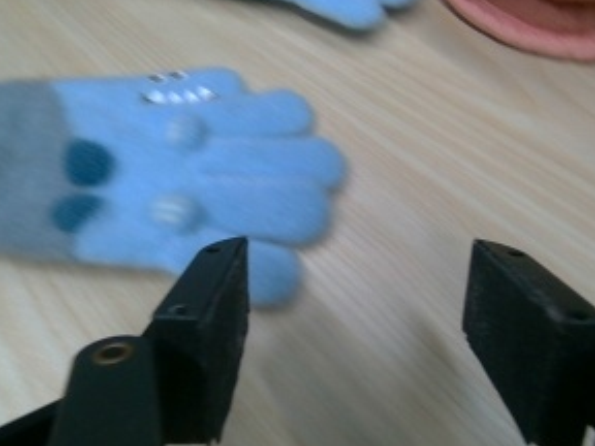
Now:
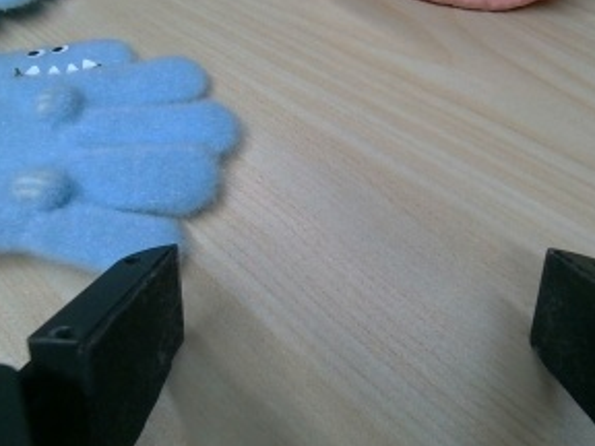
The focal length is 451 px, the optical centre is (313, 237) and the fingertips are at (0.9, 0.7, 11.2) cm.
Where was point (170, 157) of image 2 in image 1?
[285, 189]
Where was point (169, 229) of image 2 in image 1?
[284, 257]
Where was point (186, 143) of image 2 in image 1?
[298, 176]
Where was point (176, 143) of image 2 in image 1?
[289, 176]
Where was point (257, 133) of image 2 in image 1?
[358, 169]
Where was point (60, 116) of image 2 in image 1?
[188, 144]
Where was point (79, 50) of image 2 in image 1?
[197, 79]
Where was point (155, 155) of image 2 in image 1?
[272, 187]
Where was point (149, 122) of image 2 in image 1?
[265, 155]
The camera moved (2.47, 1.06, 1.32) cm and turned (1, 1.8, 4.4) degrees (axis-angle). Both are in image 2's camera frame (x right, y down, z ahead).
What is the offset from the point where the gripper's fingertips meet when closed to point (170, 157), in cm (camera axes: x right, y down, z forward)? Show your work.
In image 1: (285, 189)
Lens distortion: small
With the camera's turn undone = (285, 189) rotated by (-1, -1.8, -4.4) degrees = (268, 200)
Shift in x = 268 − 170 = 98 px
Pixels from centre = 268 − 313 = -45 px
Depth = (focal length × move right − pixels from centre × move ahead) ÷ shift = (451 × 2.47 − (-45) × 1.32) ÷ 98 = (1113.97 − (-59.4)) ÷ 98 = 1173.37 ÷ 98 = 12.0 cm
Right of the camera = (x − centre x) × depth ÷ focal length = (170 − 313) × 12.0 ÷ 451 = -3.8 cm
Down from the camera = (y − centre y) × depth ÷ focal length = (157 − 237) × 12.0 ÷ 451 = -2.1 cm
Offset = (right, down, depth) − fingertips = (-3.8, -2.1, 12.0) − (0.9, 0.7, 11.2) = (-4.7, -2.8, 0.8) cm
If I closed now, would that point be between the fingertips? no
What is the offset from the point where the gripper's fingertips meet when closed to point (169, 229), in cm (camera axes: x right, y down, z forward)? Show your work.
In image 1: (284, 257)
Lens distortion: small
With the camera's turn undone = (284, 257) rotated by (-1, -1.8, -4.4) degrees = (272, 268)
Shift in x = 272 − 169 = 103 px
Pixels from centre = 272 − 313 = -41 px
Depth = (focal length × move right − pixels from centre × move ahead) ÷ shift = (451 × 2.47 − (-41) × 1.32) ÷ 103 = (1113.97 − (-54.12)) ÷ 103 = 1168.09 ÷ 103 = 11.3 cm
Right of the camera = (x − centre x) × depth ÷ focal length = (169 − 313) × 11.3 ÷ 451 = -3.6 cm
Down from the camera = (y − centre y) × depth ÷ focal length = (229 − 237) × 11.3 ÷ 451 = -0.2 cm
Offset = (right, down, depth) − fingertips = (-3.6, -0.2, 11.3) − (0.9, 0.7, 11.2) = (-4.5, -0.9, 0.1) cm
If I closed now, would that point be between the fingertips? maybe
